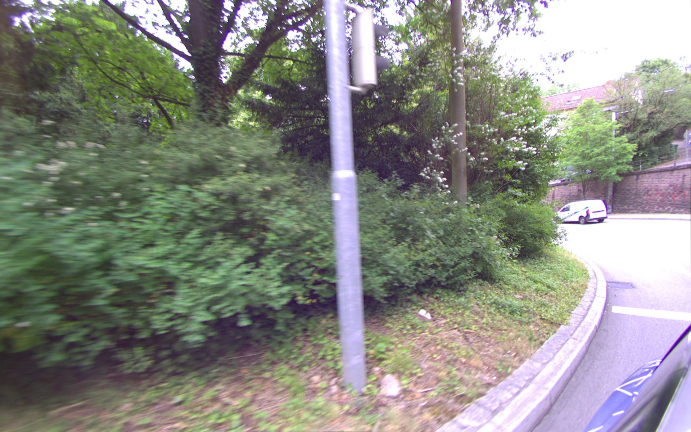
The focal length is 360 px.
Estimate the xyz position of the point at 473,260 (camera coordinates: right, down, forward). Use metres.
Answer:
(2.20, 0.78, 5.94)

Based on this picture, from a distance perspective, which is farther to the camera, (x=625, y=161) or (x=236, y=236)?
(x=625, y=161)

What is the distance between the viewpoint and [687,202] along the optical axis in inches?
1106

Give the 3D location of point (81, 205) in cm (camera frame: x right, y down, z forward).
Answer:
(-215, -5, 296)

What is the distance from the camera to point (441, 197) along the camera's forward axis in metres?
6.62

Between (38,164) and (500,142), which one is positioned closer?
(38,164)

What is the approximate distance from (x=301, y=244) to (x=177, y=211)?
4.50 feet

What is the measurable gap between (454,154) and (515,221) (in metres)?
2.35

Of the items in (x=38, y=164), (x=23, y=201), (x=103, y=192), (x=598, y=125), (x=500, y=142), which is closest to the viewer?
(x=23, y=201)

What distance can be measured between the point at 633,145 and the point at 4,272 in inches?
1639

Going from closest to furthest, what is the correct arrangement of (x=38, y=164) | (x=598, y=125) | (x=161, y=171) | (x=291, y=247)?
(x=38, y=164) → (x=161, y=171) → (x=291, y=247) → (x=598, y=125)

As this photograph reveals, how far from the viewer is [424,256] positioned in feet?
15.1

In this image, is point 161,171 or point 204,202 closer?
point 204,202

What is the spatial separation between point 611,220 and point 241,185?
33545 mm

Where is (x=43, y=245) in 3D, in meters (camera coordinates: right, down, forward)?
(-1.74, 0.19, 2.09)

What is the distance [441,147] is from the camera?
688cm

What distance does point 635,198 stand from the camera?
3255 centimetres

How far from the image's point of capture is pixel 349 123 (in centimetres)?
278

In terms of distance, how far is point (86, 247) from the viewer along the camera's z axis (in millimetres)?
2563

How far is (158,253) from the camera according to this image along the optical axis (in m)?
2.61

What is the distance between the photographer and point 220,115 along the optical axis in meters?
3.98

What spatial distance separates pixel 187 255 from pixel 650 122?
51886mm

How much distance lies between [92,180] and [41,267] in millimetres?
1122
